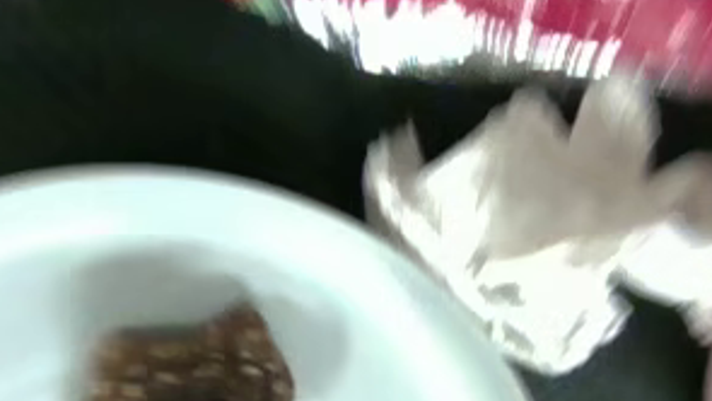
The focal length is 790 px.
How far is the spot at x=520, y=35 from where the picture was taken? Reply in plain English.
The camera is separated from the spot at x=520, y=35 by 16.4 cm.
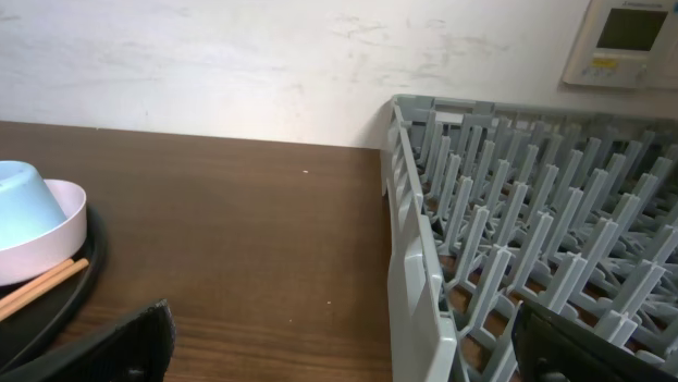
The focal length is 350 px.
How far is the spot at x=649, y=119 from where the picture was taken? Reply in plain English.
The camera is separated from the spot at x=649, y=119 by 54.5 cm.
